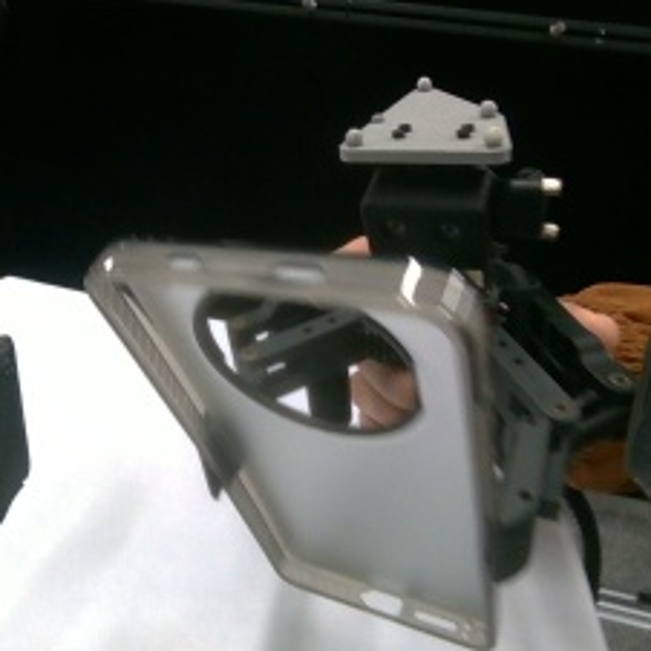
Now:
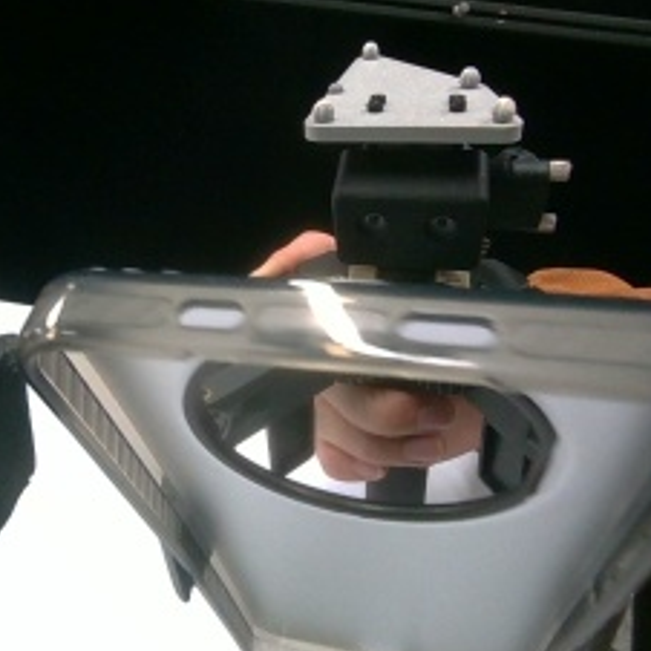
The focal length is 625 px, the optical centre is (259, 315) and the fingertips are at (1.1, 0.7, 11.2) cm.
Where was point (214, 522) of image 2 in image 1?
[242, 444]
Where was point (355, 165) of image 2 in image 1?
[384, 181]
